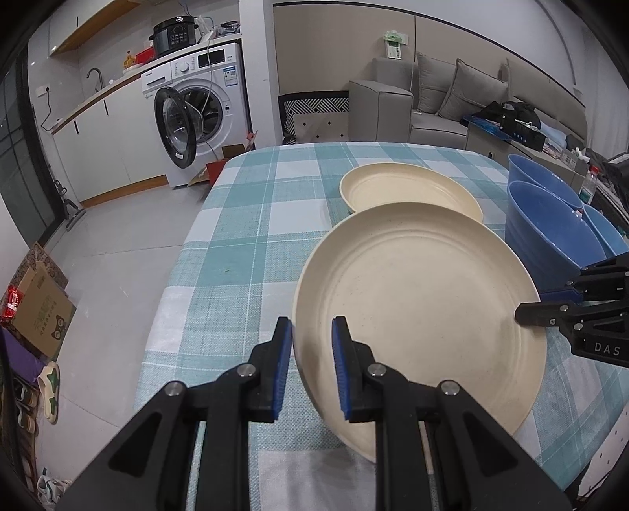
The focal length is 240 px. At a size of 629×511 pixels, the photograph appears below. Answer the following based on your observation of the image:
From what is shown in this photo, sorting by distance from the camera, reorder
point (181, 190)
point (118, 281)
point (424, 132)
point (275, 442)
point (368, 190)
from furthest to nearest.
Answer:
point (181, 190)
point (424, 132)
point (118, 281)
point (368, 190)
point (275, 442)

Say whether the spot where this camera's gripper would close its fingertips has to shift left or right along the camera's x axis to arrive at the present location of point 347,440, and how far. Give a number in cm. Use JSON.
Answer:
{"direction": "right", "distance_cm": 1.8}

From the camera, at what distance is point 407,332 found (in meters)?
0.152

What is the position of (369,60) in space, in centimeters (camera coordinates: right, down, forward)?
(42.0, -149.5, 129.1)

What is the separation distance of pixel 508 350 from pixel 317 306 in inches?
6.28

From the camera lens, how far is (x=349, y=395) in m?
0.071

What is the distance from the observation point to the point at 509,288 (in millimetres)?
162

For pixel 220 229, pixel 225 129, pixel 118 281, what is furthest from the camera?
pixel 225 129

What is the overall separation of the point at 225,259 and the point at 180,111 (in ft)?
3.246

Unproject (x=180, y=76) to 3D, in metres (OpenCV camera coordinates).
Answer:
(-0.723, -1.013, 0.871)

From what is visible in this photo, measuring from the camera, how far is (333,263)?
17.9cm

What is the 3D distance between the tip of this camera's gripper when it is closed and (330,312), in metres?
0.033

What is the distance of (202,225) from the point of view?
309mm

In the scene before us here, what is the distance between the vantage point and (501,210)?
0.320 meters

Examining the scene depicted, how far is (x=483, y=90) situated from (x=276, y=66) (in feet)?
4.720

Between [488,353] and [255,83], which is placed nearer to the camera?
[488,353]

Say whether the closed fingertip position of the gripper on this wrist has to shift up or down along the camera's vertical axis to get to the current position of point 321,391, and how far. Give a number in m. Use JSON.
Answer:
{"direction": "down", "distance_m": 0.041}

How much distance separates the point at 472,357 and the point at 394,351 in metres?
0.063

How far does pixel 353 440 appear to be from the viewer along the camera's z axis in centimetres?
10.5

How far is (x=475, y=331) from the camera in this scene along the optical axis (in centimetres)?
14.8

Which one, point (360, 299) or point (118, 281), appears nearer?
point (360, 299)

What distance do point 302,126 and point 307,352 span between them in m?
1.920

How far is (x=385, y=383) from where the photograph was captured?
0.235ft

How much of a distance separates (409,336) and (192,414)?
0.138 meters

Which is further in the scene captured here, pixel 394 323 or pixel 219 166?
pixel 219 166

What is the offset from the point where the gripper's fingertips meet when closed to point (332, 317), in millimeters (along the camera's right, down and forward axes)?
(13, 2, 29)

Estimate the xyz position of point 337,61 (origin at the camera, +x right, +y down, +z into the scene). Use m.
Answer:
(0.181, -1.470, 1.315)
